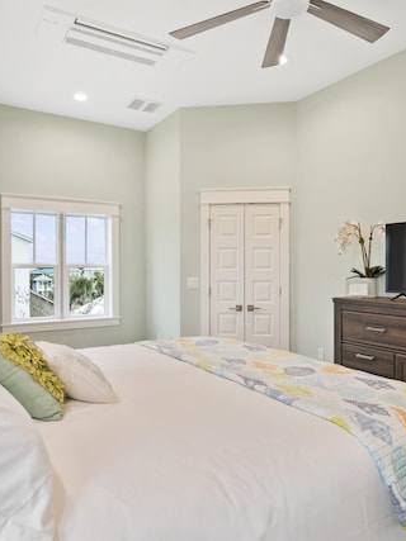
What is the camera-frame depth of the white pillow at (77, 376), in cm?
172.6
